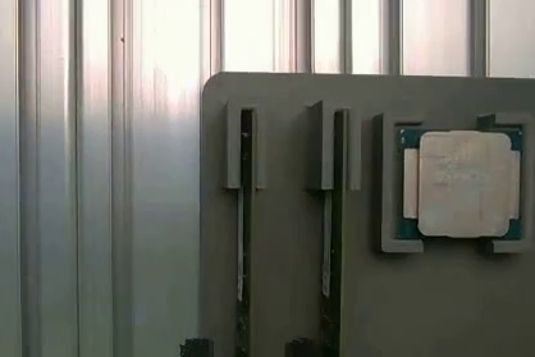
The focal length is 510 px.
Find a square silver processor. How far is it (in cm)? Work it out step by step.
Location: (467, 178)
Edge pixels: (468, 131), (468, 237)
Apparent span = 237 - 131 = 106 px
Real span ≈ 4.3 cm
Depth = focal length × real span / apparent span = 510 × 4.3 / 106 = 20.7 cm
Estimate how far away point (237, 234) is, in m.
0.216
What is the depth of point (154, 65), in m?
0.221
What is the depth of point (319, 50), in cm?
22.3
